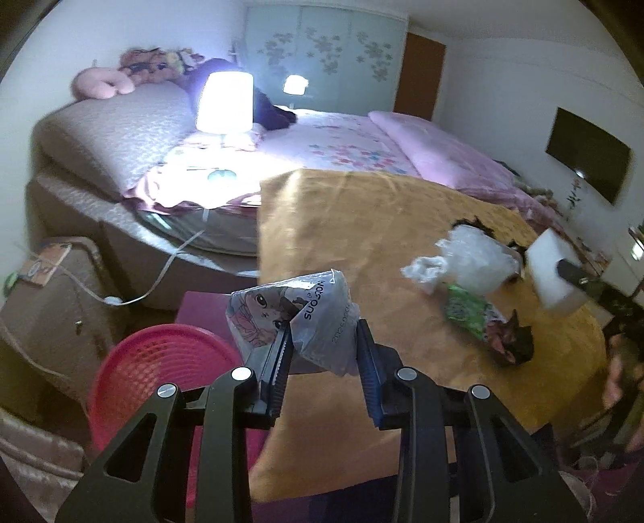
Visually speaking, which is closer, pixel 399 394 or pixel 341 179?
pixel 399 394

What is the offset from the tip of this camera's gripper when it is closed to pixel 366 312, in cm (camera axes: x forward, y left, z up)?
(10.0, -4.3, -0.8)

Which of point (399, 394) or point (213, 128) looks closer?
point (399, 394)

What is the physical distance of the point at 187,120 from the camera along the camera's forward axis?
0.98 meters

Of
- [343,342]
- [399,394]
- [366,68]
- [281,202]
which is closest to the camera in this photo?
[399,394]

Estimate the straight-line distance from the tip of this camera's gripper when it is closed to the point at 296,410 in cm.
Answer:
7.6

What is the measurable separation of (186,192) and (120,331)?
587mm

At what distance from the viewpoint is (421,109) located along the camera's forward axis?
319.9 centimetres

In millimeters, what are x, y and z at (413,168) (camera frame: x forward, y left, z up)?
(995, -410, 442)

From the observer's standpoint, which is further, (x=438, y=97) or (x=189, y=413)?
(x=438, y=97)

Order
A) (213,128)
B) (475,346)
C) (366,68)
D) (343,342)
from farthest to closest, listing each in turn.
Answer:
(366,68) → (213,128) → (475,346) → (343,342)

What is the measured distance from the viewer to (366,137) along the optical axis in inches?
52.91

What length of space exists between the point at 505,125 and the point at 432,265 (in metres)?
3.10

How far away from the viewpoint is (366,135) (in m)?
1.38

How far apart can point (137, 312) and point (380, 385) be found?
1083 mm

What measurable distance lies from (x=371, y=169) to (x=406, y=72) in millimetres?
3167

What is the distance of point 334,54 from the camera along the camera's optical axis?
2.46m

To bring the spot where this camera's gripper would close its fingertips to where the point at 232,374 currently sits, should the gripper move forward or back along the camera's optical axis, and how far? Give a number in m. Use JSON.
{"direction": "back", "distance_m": 0.055}

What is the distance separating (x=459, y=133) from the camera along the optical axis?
9.546 feet

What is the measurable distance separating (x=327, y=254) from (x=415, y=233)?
0.15 metres

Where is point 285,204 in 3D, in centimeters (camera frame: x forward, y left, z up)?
(37.5, 5.6, 9.8)

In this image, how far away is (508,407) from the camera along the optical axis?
16.2 cm

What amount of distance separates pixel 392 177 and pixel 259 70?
133.78 inches

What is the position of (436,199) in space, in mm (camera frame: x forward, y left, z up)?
(451, -231, 138)

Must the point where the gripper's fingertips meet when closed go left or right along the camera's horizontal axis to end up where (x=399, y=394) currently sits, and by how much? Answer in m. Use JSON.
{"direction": "right", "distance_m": 0.026}

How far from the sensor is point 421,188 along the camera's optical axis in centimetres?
48.0

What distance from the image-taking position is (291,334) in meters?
0.11
